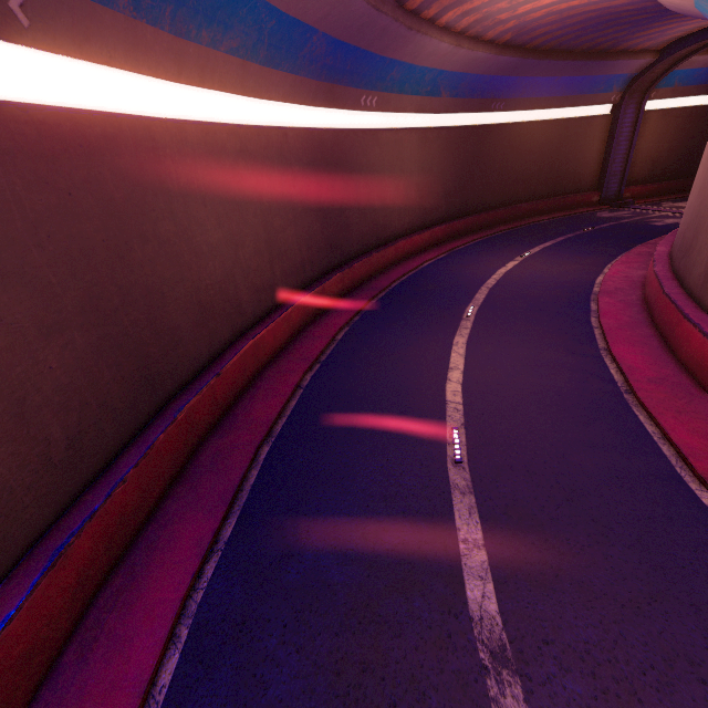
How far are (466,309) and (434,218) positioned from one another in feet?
44.1

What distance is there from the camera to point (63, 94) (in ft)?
22.2

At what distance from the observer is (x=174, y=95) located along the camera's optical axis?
30.7 feet

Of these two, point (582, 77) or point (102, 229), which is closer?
point (102, 229)

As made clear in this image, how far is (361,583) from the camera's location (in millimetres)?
6172

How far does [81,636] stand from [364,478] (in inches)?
218

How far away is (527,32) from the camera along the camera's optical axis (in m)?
20.6

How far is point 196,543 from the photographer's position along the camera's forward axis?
22.9 feet

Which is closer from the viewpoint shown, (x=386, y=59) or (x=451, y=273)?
(x=386, y=59)

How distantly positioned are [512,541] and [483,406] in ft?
13.3

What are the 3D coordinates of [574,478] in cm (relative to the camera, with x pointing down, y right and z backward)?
(269, 477, -764)

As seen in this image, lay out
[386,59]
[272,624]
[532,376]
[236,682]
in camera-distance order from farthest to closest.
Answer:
[386,59] > [532,376] > [272,624] > [236,682]

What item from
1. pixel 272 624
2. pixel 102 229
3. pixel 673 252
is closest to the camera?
pixel 272 624

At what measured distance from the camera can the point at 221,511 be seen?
24.9 feet

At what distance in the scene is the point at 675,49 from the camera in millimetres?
26453

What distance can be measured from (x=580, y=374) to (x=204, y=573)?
11.2 metres

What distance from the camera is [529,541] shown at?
21.5ft

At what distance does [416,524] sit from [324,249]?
13950 millimetres

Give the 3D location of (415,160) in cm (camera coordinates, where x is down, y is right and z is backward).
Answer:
(-1274, 405, -2336)

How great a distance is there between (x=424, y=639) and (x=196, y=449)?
22.4 feet

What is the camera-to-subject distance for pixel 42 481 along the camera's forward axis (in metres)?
5.98

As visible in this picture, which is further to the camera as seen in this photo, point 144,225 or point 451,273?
point 451,273

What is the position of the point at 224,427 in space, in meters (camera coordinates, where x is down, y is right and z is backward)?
(2.09, -3.70, -10.07)
